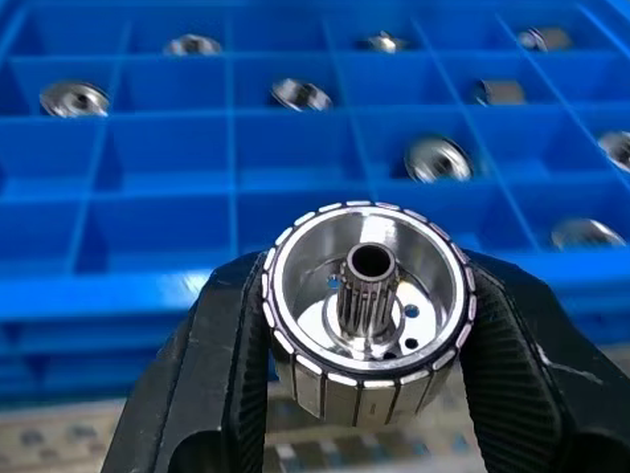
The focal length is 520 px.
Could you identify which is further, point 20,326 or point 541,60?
point 541,60

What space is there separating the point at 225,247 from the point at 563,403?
16.9 cm

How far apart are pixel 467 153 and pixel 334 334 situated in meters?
0.187

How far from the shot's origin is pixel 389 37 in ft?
1.006

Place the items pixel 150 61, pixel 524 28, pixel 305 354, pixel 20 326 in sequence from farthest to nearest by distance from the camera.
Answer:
pixel 524 28 > pixel 150 61 > pixel 20 326 > pixel 305 354

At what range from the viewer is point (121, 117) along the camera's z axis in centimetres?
22.5

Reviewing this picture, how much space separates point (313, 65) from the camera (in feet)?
0.894

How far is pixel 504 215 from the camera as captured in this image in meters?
0.216

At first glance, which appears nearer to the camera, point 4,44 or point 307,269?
point 307,269

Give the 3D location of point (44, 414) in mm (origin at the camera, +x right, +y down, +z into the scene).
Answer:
(-76, 50, 144)

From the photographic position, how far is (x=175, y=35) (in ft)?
0.966

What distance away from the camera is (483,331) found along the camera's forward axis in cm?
8.2

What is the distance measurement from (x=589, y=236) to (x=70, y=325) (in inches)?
7.64

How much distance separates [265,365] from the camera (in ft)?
0.271

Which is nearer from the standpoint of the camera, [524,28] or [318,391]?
[318,391]

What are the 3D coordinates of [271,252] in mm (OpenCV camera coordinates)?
(-7, 3, 88)

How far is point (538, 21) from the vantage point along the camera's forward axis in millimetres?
323

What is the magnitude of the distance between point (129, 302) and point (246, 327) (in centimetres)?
8.0

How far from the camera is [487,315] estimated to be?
0.081m

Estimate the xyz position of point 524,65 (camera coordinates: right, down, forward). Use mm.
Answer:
(117, -96, 288)

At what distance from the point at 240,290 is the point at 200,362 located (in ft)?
0.055

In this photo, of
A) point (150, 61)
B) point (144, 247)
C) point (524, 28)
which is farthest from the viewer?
point (524, 28)

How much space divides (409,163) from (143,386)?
0.621 feet
